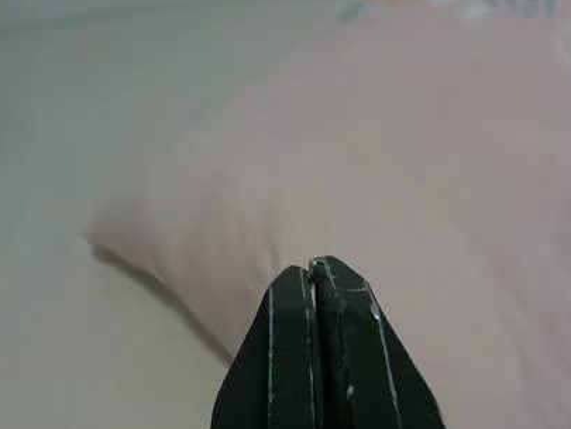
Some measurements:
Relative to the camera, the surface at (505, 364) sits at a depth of 9.6 inches.
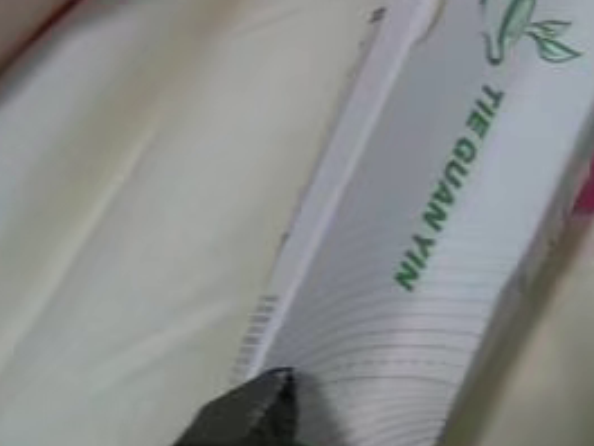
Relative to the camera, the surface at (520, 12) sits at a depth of 5.2 inches.
